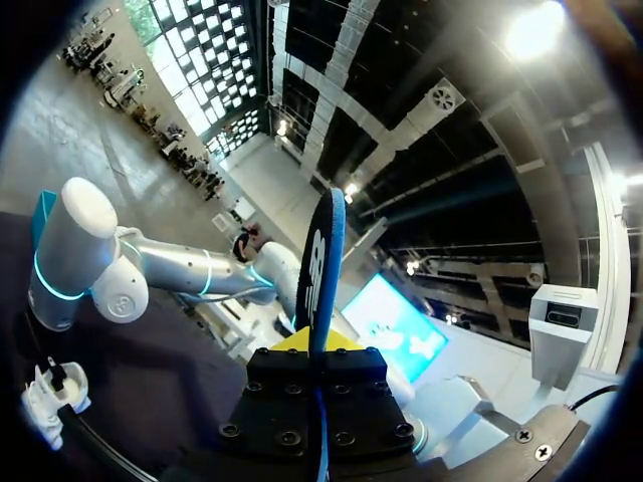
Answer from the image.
[request] Between the spot at pixel 253,147 and the spot at pixel 198,137, which is further from where the shot was taken?
[reply] the spot at pixel 253,147
[request] Which is the far one, the spot at pixel 272,71 or the spot at pixel 357,204?
[reply] the spot at pixel 357,204
[request] Looking at this photo, what's the depth of the spot at pixel 275,336 (feet)? A rough figure will do.
[reply] roughly 11 feet
[request] the spot at pixel 308,107 or the spot at pixel 408,141 nearer to camera
[reply] the spot at pixel 408,141
[request] I'd like to know the distance between the spot at pixel 253,147 and the spot at pixel 308,107. (in feet) A rough figure will do.
[reply] roughly 11 feet
[request] Length of the straight line joining the spot at pixel 408,141 and the spot at pixel 198,137 (feet)? A rough figure will do.
[reply] roughly 24 feet
